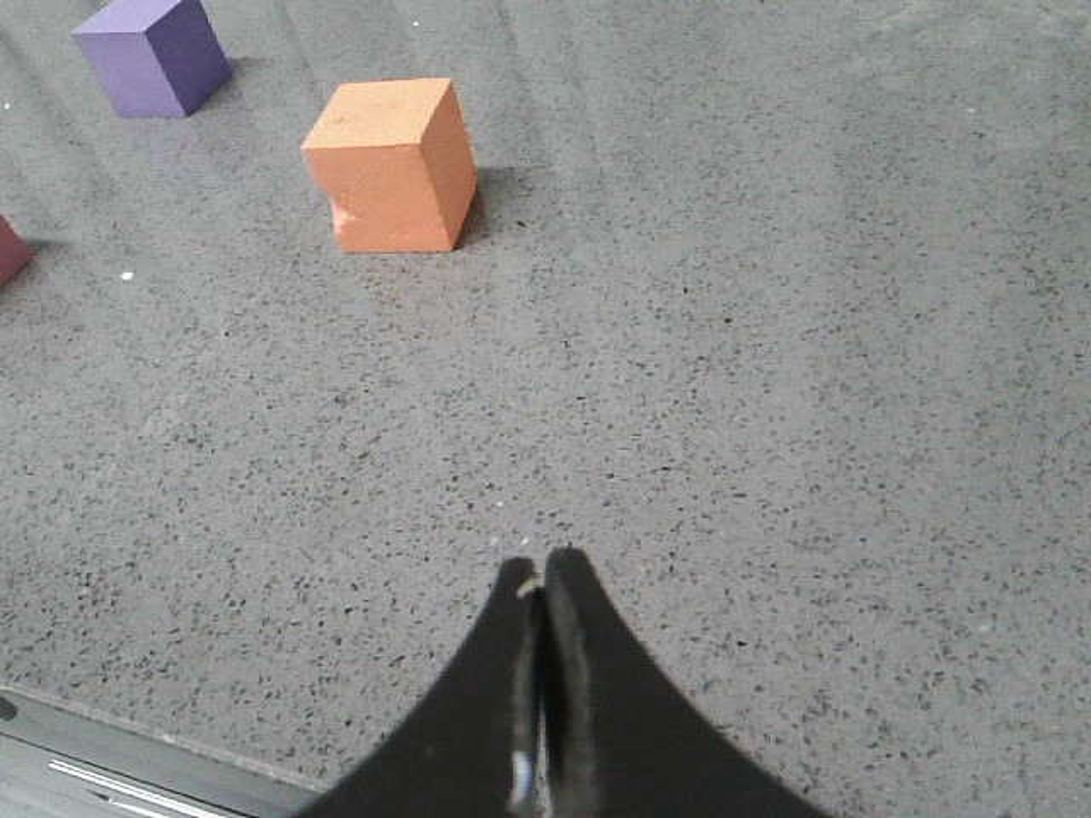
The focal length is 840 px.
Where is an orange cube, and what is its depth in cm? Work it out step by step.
Location: (387, 154)
Edge pixels: (385, 80), (393, 251)
Size in the image = sqrt((393 - 385)**2 + (251 - 80)**2) = 171 px
True size ~ 8.3 cm
Distance from the camera = focal length * true size / size in the image = 840 * 8.3 / 171 = 40.8 cm
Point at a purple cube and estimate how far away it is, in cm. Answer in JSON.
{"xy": [154, 51], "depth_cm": 54.0}
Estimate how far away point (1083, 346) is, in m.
0.318
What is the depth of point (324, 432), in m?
0.351
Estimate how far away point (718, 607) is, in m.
0.270
